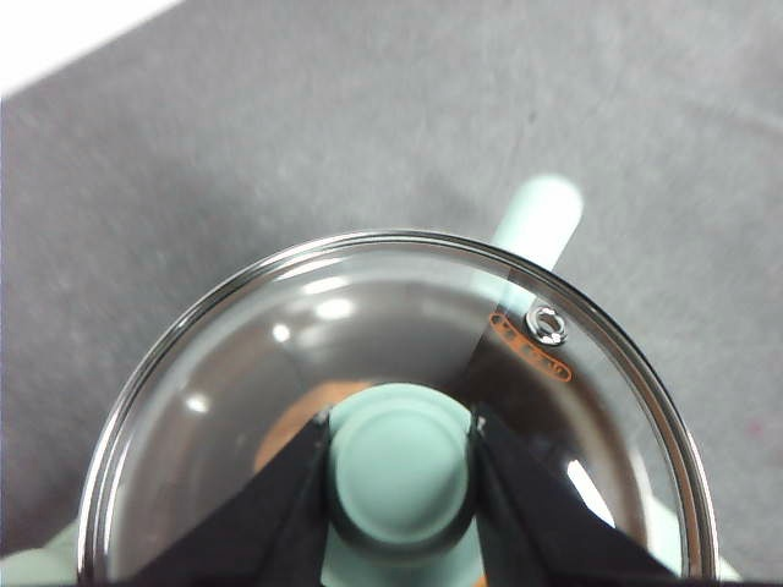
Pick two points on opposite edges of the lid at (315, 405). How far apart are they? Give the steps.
Real size ~ 15.1 cm
Edge pixels: (117, 403), (674, 411)
Apparent size = sqrt((674 - 117)**2 + (411 - 403)**2) = 557 px
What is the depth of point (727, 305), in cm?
36.3
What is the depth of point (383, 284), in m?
0.176
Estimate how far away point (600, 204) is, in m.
0.394
